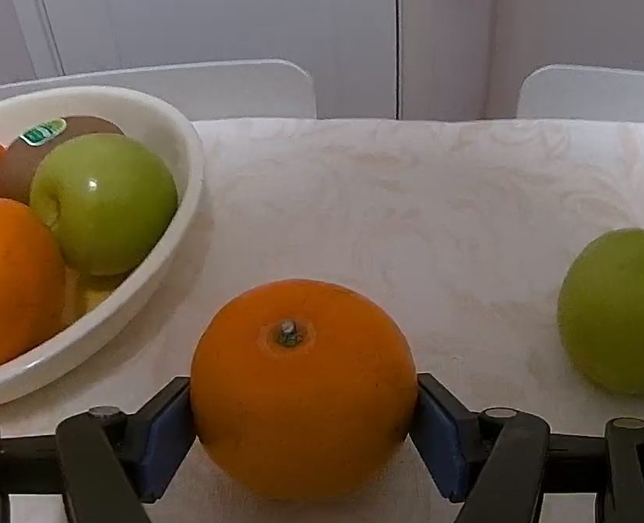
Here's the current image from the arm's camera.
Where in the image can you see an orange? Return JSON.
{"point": [303, 387]}
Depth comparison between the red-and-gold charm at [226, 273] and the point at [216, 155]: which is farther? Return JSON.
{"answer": null}
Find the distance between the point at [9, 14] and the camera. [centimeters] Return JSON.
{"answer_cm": 106.9}
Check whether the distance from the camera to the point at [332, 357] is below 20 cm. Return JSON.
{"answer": true}
